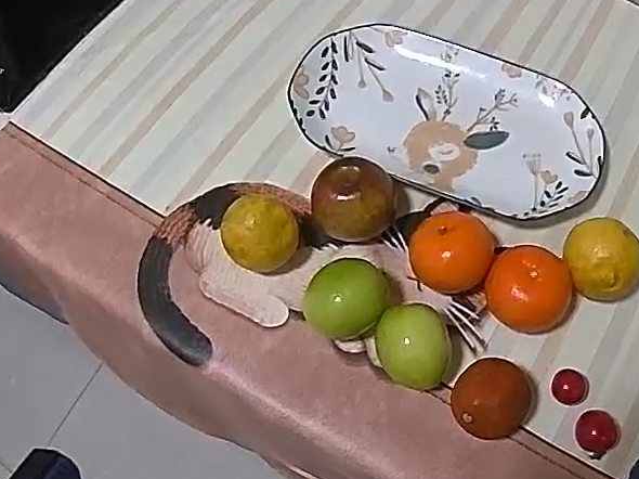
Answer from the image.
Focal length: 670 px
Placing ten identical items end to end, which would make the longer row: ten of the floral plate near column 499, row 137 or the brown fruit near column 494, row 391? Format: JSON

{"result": "the floral plate"}

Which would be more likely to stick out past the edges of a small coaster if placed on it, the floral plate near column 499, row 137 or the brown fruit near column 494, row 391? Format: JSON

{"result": "the floral plate"}

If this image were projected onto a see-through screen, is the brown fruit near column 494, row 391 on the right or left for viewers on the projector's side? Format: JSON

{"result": "right"}

